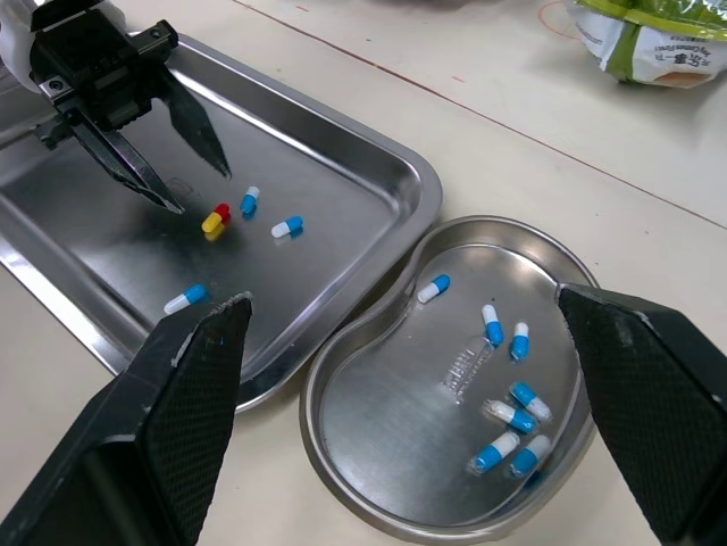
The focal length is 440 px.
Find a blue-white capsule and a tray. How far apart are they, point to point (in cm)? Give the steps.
Blue-white capsule: pixel (536, 449), depth ≈ 19.7 cm
Tray: pixel (390, 438), depth ≈ 20.1 cm
Offset in the image plane ≈ 6.6 cm
Depth offset = 20.1 − 19.7 = 0.4 cm
Distance = √(offset in the image plane² + depth offset²) = √(6.6² + 0.4²) = 6.6 cm
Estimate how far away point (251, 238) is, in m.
0.269
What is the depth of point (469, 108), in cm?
35.2
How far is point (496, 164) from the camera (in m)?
0.312
